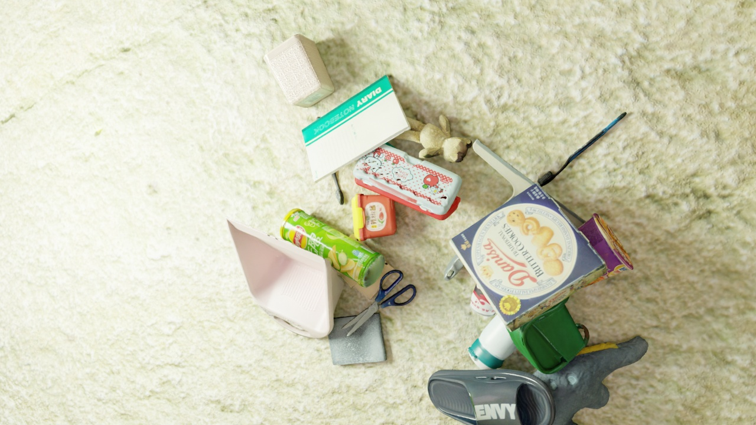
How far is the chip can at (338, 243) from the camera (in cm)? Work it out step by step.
Opposite edges: (283, 220), (379, 275)
Physical span parallel to the image plane ≈ 21.6 cm
Span in pixels = √((379 − 283)² + (275 − 220)²) = 111 px
Focal length ≈ 540 px
Distance = focal length × physical span ÷ span in pixels = 540 × 21.6 ÷ 111 = 105.1 cm
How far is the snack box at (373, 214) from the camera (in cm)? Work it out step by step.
Opposite edges: (361, 193), (361, 241)
Physical span parallel to the image plane ≈ 9.2 cm
Span in pixels = 241 − 193 = 48 px
Distance = focal length × physical span ÷ span in pixels = 540 × 9.2 ÷ 48 = 103.5 cm
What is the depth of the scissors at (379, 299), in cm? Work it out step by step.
Opposite edges: (342, 328), (415, 287)
Physical span parallel to the image plane ≈ 16.4 cm
Span in pixels = √((415 − 342)² + (328 − 287)²) = 84 px
Distance = focal length × physical span ÷ span in pixels = 540 × 16.4 ÷ 84 = 105.4 cm
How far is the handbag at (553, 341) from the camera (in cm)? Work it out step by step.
Opposite edges: (526, 358), (582, 325)
Physical span parallel to the image plane ≈ 11.1 cm
Span in pixels = √((582 − 526)² + (358 − 325)²) = 65 px
Distance = focal length × physical span ÷ span in pixels = 540 × 11.1 ÷ 65 = 92.2 cm
